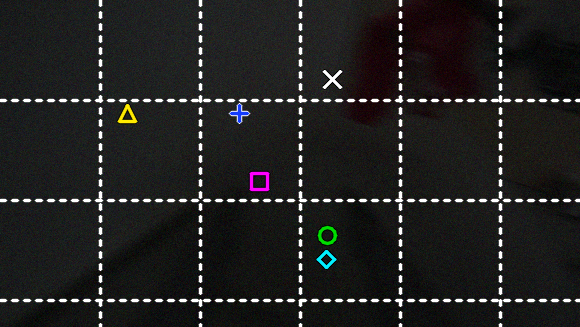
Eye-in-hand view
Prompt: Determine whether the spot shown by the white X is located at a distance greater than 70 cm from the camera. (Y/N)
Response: Y

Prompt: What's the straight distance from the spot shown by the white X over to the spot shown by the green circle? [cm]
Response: The direct distance between the spot shown by the white X and the spot shown by the green circle works out to 131.0 cm.

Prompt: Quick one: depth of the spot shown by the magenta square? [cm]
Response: The image puts the spot shown by the magenta square at a depth of 35.6 cm.

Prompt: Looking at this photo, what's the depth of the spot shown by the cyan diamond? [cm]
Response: The spot shown by the cyan diamond has a depth from the camera of 30.5 cm.

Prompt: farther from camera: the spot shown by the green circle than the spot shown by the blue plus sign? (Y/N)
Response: N

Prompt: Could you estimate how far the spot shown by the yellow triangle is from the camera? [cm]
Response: The spot shown by the yellow triangle lies at roughly 42.8 cm from the camera.

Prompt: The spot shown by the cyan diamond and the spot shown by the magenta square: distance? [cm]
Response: Taking depth into account, the spot shown by the cyan diamond and the spot shown by the magenta square are 15.1 cm apart.

